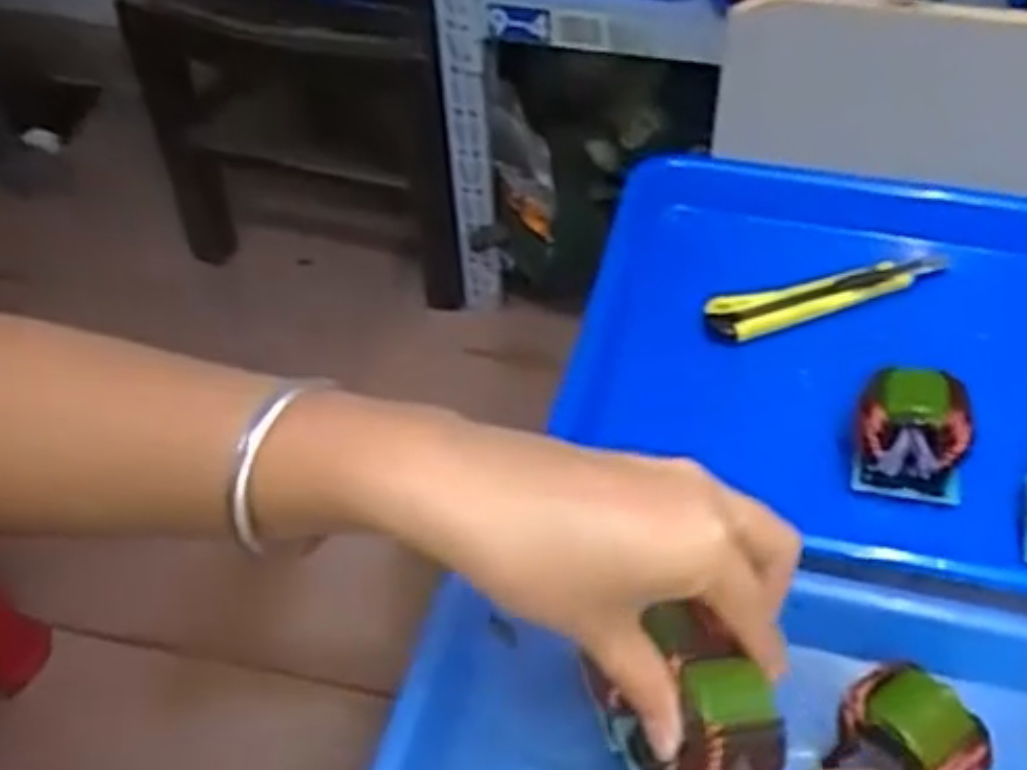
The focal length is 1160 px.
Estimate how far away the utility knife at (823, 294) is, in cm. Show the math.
Edges: (703, 320), (944, 269)
True size across the view ≈ 12.6 cm
Size in pixels = √((944 - 703)² + (320 - 269)²) = 246 px
Depth = focal length · true size / size in pixels = 1160 · 12.6 / 246 = 59.4 cm
